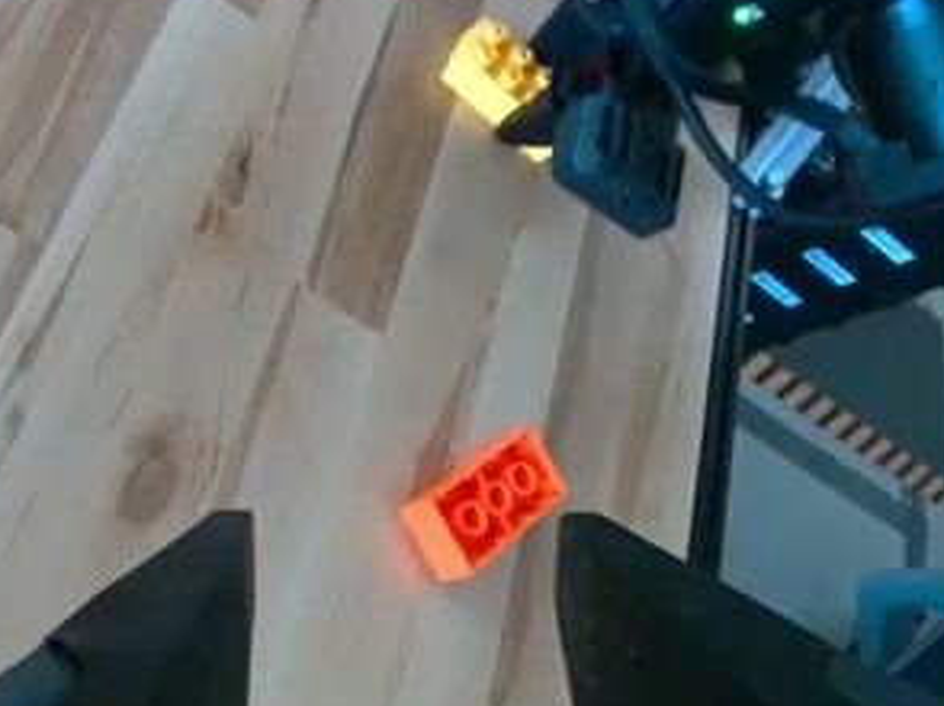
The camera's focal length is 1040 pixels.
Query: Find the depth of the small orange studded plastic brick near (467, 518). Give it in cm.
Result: The small orange studded plastic brick near (467, 518) sits about 39.3 cm away.
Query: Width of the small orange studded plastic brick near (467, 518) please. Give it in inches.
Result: About 1.3 in.
